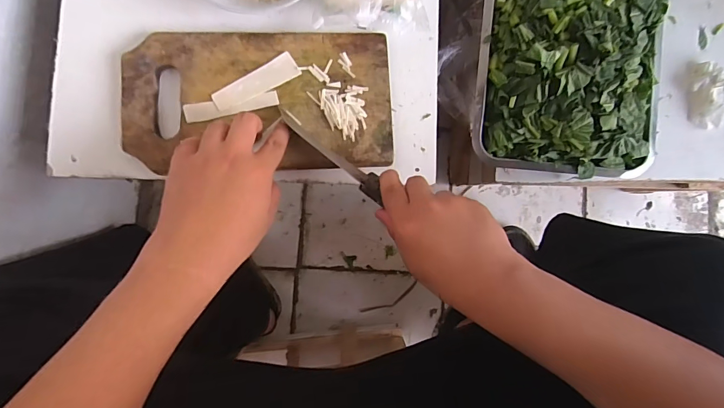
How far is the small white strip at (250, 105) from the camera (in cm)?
43.1
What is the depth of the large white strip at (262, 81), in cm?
43.9
